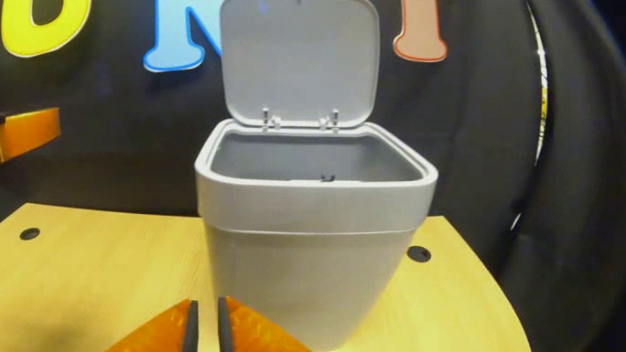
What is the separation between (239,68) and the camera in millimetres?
323

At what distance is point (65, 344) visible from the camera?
0.229 metres

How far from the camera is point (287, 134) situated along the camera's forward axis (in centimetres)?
36.9

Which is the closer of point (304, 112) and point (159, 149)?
point (304, 112)

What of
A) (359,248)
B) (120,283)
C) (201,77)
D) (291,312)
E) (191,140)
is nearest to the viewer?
(359,248)

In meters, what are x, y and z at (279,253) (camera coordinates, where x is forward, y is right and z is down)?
(0.236, -0.025, 0.073)

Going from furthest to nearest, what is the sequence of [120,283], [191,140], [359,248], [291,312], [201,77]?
[191,140], [201,77], [120,283], [291,312], [359,248]

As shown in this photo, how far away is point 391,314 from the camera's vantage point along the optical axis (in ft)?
1.340

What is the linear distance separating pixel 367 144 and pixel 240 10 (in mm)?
241

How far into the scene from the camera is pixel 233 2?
0.892ft

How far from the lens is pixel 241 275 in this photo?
0.812 feet

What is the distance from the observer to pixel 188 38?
0.424m

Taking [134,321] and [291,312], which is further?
[134,321]

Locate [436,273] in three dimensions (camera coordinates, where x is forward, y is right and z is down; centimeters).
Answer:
(50.1, 25.4, 20.1)

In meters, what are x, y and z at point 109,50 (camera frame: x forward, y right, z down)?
(0.398, -0.353, -0.277)

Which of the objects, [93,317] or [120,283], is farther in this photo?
[120,283]

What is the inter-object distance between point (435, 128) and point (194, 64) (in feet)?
1.721

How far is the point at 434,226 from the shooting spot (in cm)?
67.1

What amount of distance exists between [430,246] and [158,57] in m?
0.686

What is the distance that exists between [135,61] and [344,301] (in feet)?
1.774

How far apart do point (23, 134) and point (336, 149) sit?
34.9 cm

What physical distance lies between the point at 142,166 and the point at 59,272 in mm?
301

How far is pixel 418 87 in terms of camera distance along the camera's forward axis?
56.9 centimetres
